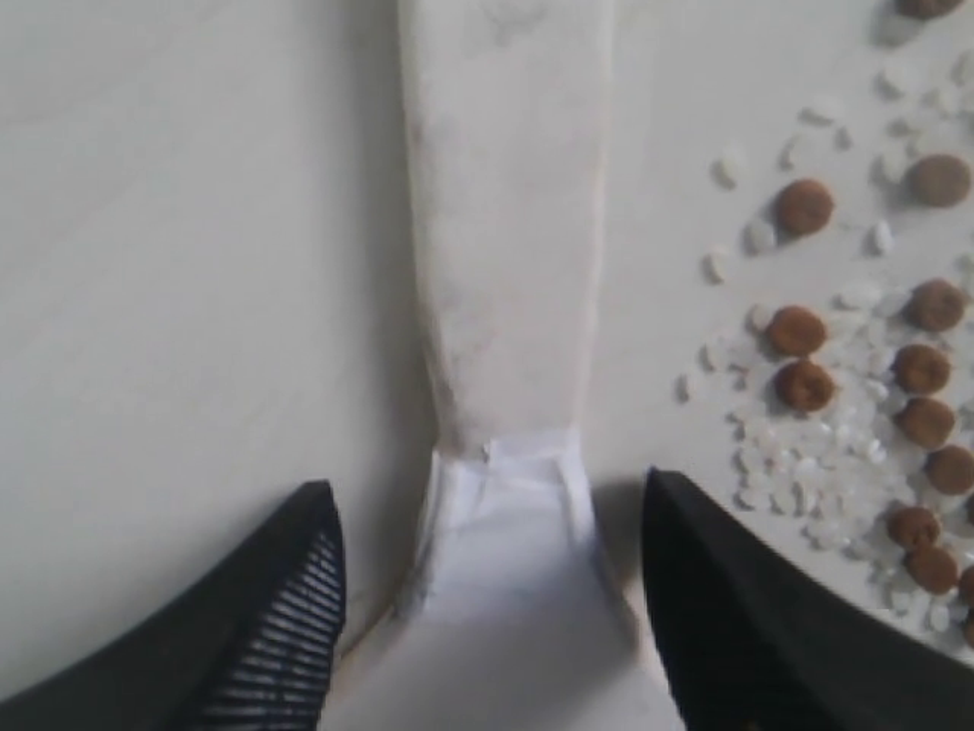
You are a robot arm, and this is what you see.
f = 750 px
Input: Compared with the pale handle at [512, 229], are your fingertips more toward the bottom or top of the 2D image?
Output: bottom
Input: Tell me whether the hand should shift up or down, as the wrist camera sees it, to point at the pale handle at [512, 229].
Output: up
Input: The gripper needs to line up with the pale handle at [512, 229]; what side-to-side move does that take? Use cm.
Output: right by 0.2
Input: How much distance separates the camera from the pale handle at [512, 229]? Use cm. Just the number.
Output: 9.7
